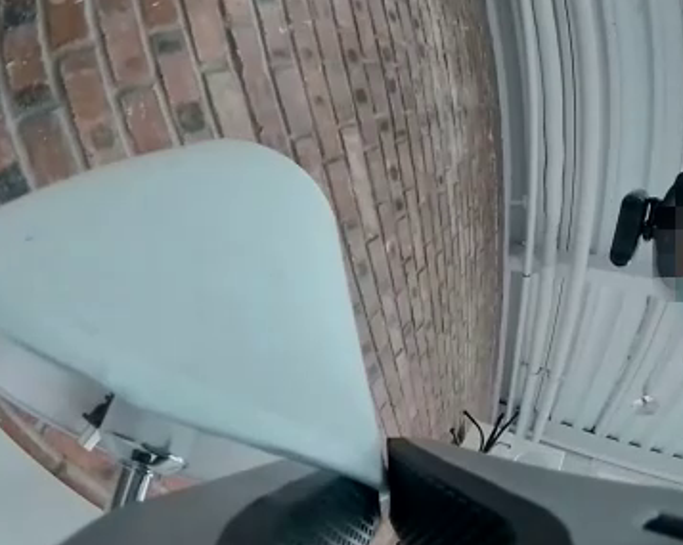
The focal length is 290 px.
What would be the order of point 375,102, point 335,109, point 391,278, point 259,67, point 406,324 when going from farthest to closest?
1. point 406,324
2. point 391,278
3. point 375,102
4. point 335,109
5. point 259,67

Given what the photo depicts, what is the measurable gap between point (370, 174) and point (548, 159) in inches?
41.86

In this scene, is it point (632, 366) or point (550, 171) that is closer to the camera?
point (550, 171)

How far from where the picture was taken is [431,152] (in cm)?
79.1

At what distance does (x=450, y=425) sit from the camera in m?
1.33

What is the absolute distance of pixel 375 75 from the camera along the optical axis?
1.914 ft

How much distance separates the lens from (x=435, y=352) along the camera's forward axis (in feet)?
3.33

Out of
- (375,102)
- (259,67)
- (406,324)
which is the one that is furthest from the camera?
(406,324)

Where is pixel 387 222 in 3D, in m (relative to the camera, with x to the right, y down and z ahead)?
(0.110, -0.122, 0.691)

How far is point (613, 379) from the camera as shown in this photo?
1629 millimetres

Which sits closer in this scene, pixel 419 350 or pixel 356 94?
pixel 356 94

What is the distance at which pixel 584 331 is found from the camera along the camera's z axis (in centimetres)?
167.1

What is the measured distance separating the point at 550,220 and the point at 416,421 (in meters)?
1.17

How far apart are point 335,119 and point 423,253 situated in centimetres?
46.7

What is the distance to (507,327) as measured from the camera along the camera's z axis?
5.730 feet

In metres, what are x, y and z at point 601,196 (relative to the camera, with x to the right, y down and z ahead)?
(1.491, -0.486, 1.281)

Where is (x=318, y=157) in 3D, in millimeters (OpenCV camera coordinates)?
(-44, -211, 520)

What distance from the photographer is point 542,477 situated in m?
0.06

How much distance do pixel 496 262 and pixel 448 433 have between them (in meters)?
0.97

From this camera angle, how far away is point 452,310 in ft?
3.52

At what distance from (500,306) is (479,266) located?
62.6 cm

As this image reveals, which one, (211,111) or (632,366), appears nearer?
(211,111)

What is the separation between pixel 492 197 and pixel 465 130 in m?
0.43
